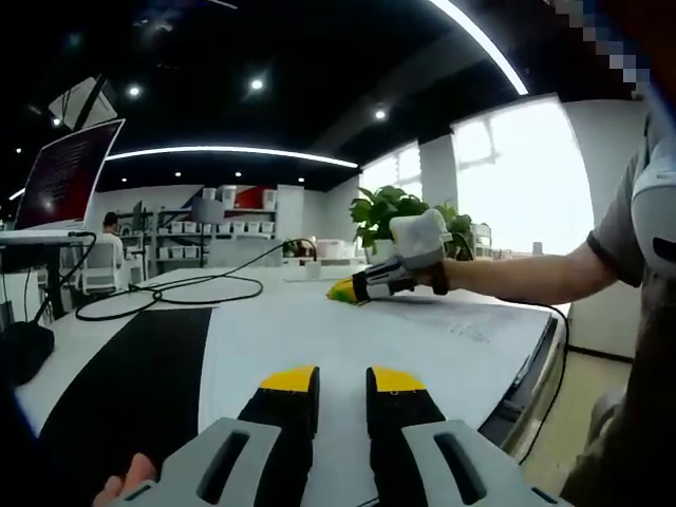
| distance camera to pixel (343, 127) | 3.0 m |
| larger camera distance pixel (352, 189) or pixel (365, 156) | pixel (352, 189) |
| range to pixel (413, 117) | 2.5 m |
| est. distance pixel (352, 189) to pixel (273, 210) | 1.9 m |
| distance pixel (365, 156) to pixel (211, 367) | 4.4 m |
